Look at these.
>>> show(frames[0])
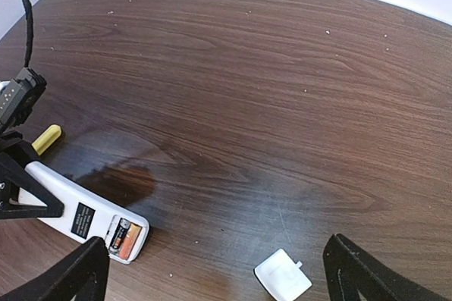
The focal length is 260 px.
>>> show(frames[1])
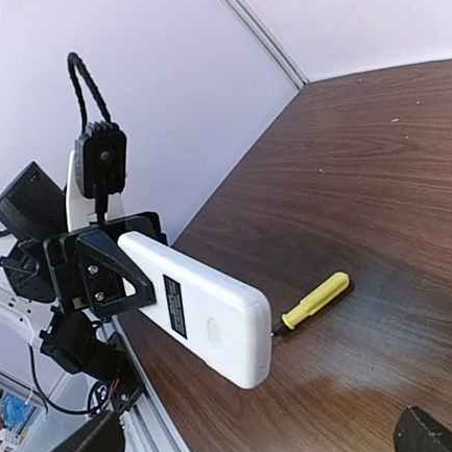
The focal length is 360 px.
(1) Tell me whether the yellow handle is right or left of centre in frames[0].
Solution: Left.
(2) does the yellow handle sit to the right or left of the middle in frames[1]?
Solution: Right.
